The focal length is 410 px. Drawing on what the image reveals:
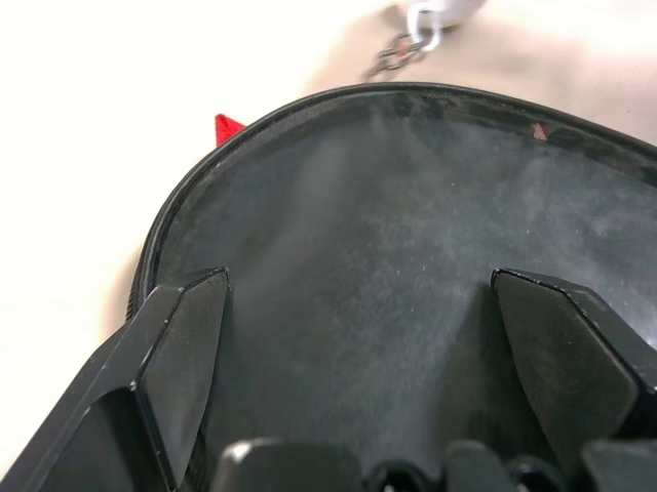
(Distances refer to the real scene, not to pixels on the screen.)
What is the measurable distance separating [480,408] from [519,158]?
8.5 cm

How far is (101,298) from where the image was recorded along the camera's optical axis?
0.123 meters

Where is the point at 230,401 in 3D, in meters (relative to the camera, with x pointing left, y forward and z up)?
(0.022, 0.091, -0.035)

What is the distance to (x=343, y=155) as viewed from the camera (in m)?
0.136

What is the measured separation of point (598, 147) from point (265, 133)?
113mm

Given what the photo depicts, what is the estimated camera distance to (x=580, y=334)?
71 mm

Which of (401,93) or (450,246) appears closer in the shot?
(450,246)

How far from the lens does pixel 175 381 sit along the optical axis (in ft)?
0.220

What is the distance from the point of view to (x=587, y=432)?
0.065 meters

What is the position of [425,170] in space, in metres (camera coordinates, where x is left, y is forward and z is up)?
(-0.031, 0.131, 0.025)

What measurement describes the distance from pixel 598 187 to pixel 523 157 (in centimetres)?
2.4

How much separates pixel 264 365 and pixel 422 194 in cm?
7.0

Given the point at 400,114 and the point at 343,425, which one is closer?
the point at 343,425

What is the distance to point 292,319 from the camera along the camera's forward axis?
10.0 cm

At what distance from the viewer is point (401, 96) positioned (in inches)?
6.13

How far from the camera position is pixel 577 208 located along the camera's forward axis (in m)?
0.120

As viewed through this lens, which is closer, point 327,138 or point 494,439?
point 494,439

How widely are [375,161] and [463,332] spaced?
2.51 inches

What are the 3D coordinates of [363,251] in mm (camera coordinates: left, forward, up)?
(-10, 112, -1)

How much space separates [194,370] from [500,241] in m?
0.087

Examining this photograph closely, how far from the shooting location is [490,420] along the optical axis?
8.5 cm
